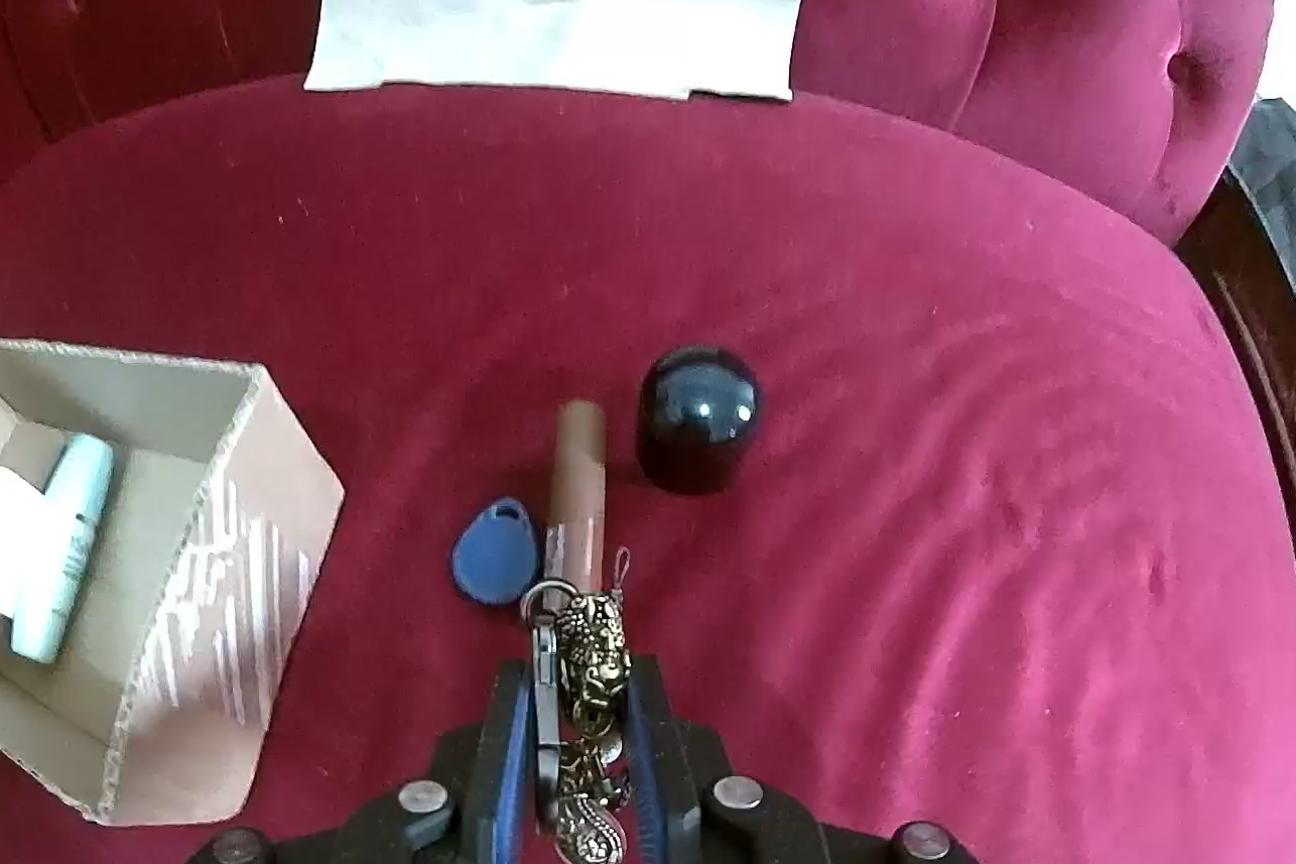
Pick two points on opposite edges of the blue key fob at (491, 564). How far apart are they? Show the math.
True span ≈ 3.1 cm
Endpoints: (467, 595), (529, 518)
Span in the image = √((529 − 467)² + (595 − 518)²) = 99 px
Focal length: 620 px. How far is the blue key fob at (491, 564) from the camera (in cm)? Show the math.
Depth = focal length × true span ÷ span in the image = 620 × 3.1 ÷ 99 = 19.4 cm
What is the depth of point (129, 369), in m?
0.150
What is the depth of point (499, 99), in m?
0.297
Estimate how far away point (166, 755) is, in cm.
11.7
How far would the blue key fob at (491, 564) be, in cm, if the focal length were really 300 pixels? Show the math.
Depth = focal length × true span ÷ span in the image = 300 × 3.1 ÷ 99 = 9.4 cm
